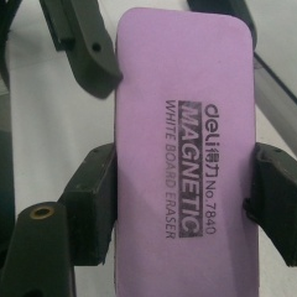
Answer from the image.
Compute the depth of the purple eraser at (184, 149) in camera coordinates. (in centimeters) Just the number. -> 8.4
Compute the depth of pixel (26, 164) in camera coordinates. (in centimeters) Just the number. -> 19.4
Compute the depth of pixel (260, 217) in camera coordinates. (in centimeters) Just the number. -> 8.2
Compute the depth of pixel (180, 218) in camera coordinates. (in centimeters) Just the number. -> 8.4
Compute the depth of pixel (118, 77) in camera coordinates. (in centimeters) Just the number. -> 8.3
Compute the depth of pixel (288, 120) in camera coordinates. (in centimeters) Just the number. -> 20.1
